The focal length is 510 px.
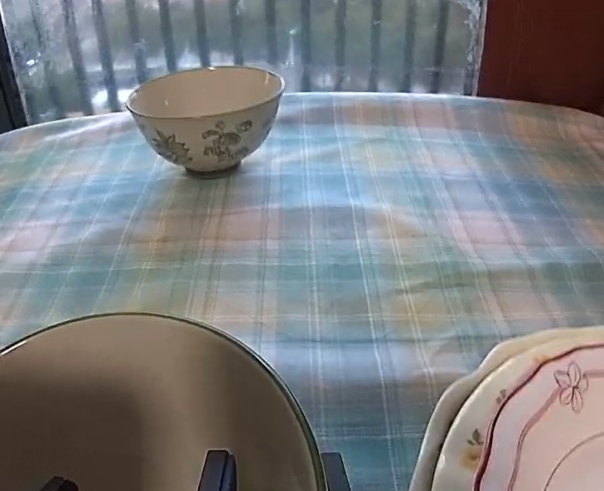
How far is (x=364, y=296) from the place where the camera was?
11.52 inches

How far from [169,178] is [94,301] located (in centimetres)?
14.8

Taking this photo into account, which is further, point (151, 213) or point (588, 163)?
point (588, 163)

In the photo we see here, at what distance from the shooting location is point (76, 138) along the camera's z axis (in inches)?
19.05

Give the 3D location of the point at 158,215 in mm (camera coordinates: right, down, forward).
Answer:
(-103, -24, 363)

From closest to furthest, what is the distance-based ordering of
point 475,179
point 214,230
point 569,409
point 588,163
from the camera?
point 569,409
point 214,230
point 475,179
point 588,163

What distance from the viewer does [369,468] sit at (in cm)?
20.4

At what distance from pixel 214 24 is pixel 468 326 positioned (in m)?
0.560

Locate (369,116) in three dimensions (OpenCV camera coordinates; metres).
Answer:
(0.068, -0.130, 0.497)

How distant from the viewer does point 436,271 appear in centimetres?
31.0

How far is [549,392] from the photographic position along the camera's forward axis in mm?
180

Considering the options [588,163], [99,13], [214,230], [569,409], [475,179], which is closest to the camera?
[569,409]

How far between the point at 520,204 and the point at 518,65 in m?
0.247

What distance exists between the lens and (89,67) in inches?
26.86

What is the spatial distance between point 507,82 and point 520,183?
20.8 cm

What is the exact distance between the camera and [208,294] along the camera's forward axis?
0.963 ft

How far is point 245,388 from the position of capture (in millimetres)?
111

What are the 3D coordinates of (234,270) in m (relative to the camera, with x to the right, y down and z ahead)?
(-0.041, 0.015, 0.311)

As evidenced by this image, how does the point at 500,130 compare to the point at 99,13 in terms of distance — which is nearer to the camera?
the point at 500,130

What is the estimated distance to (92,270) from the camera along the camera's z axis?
31.3 centimetres

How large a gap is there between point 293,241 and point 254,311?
0.068m

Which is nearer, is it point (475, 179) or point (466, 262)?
point (466, 262)

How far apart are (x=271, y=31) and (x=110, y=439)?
643mm
